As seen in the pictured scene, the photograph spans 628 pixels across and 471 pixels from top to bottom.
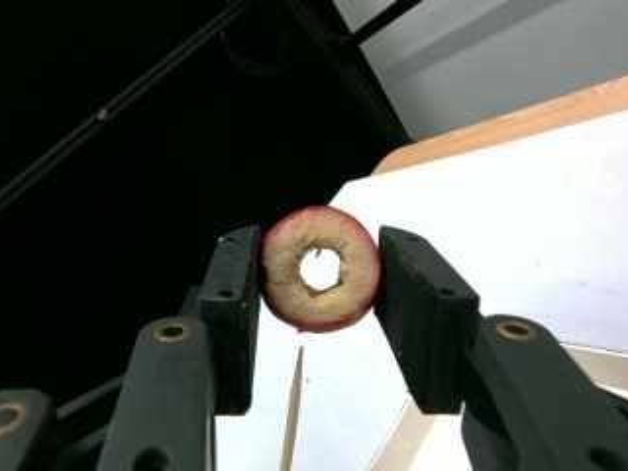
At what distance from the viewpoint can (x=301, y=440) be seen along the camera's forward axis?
0.300 meters

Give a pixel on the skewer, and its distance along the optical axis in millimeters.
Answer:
(293,407), 330 millimeters

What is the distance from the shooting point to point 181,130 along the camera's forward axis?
1198 mm

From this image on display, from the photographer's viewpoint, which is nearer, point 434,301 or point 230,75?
point 434,301

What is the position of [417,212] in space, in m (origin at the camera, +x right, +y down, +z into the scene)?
(0.101, -0.022, 0.433)

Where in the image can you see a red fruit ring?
(320, 269)

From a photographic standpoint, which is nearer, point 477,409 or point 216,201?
point 477,409

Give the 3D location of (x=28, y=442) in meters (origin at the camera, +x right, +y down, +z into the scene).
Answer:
(-0.033, 0.024, 0.047)

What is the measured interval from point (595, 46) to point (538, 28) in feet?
0.516

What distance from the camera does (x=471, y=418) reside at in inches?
2.80

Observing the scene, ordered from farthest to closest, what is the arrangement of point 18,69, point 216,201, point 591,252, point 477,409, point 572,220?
1. point 216,201
2. point 18,69
3. point 572,220
4. point 591,252
5. point 477,409

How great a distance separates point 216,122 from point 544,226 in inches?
43.38

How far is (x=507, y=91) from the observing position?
4.734 feet

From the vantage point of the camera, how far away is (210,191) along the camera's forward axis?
1245mm

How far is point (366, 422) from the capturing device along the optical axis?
0.274 meters

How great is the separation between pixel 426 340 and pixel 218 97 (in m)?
1.294

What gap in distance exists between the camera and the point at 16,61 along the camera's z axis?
0.980 m

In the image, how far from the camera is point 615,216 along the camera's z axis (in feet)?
0.888

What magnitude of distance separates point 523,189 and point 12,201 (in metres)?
1.092
